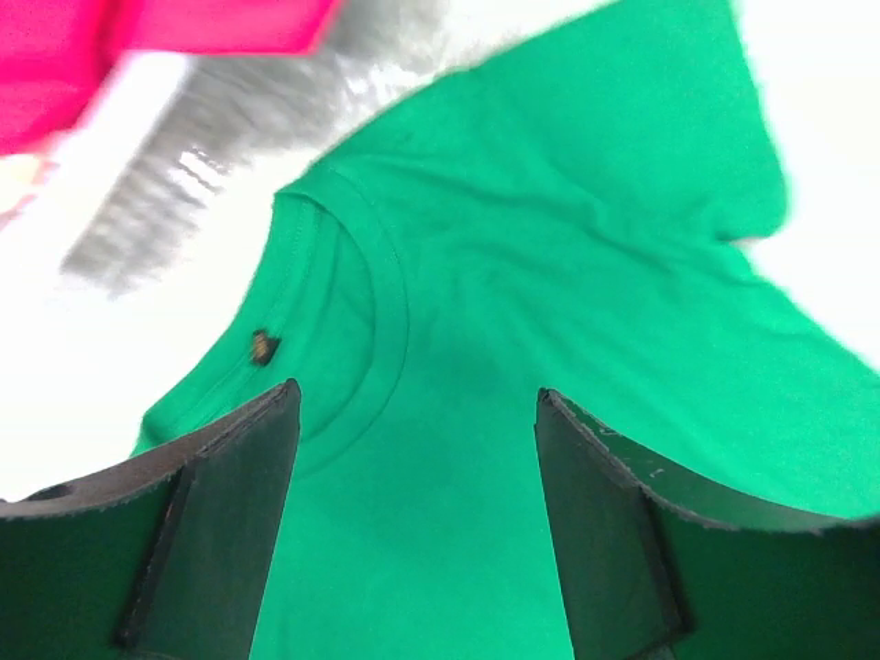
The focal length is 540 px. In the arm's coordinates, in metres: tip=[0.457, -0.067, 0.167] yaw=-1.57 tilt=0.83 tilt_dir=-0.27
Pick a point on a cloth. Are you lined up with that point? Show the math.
Cloth: pixel (59, 44)
Where the gripper would land if lowered straight down: (351, 340)
Gap right in the image ≈ -0.106 m
Gap up in the image ≈ 0.110 m
Image right, in the arm's axes = (cos(yaw), sin(yaw)) = (cos(-1.57), sin(-1.57)) = (0.001, -1.000)
Image up, in the arm's axes = (-sin(yaw), cos(yaw)) = (1.000, 0.001)
Move = gap right × image right + gap up × image up = -0.106 × (0.001, -1.000) + 0.110 × (1.000, 0.001) = (0.110, 0.106) m
New position = tip + move = (0.457, -0.067) + (0.110, 0.106) = (0.567, 0.039) m
Length of the move = √(0.110² + 0.106²) = 0.153 m
Lined up (within 0.02 m)? 0.153 ≥ 0.02, so no
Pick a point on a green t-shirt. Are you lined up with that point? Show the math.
Green t-shirt: pixel (517, 234)
Where the gripper would land if lowered straight down: (351, 340)
Gap right in the image ≈ 0.094 m
Gap up in the image ≈ 0.060 m
Image right, in the arm's axes = (cos(yaw), sin(yaw)) = (cos(-1.57), sin(-1.57)) = (0.001, -1.000)
Image up, in the arm's axes = (-sin(yaw), cos(yaw)) = (1.000, 0.001)
Move = gap right × image right + gap up × image up = 0.094 × (0.001, -1.000) + 0.060 × (1.000, 0.001) = (0.060, -0.094) m
New position = tip + move = (0.457, -0.067) + (0.060, -0.094) = (0.517, -0.161) m
Length of the move = √(0.060² + (-0.094)²) = 0.112 m
Lined up (within 0.02 m)? 0.112 ≥ 0.02, so no
